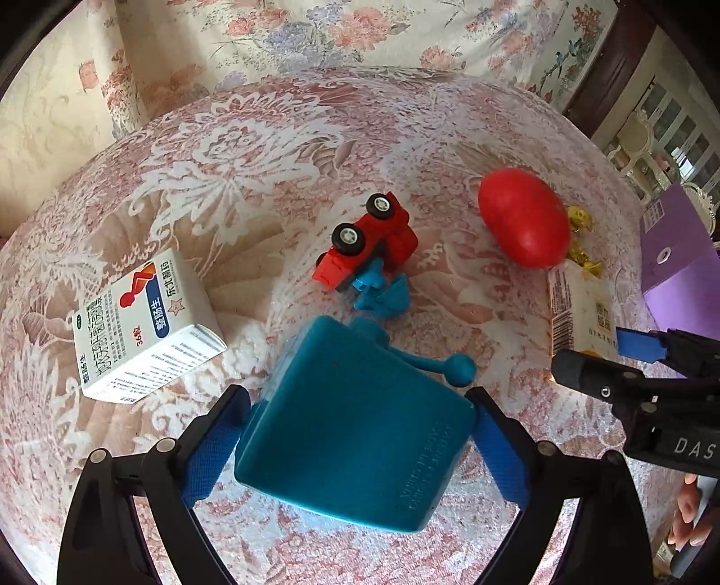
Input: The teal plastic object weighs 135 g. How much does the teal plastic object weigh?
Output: The teal plastic object weighs 135 g.
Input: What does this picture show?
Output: A gripper with blue pads is around a teal plastic object on a floral-patterned cloth, with a red toy vehicle, a red rounded object and some boxes nearby.
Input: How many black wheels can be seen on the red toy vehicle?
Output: Two black wheels can be seen.
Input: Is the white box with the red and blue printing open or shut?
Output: Shut
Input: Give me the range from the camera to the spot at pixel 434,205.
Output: 0.165 m
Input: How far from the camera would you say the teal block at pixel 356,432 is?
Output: 0.068 m
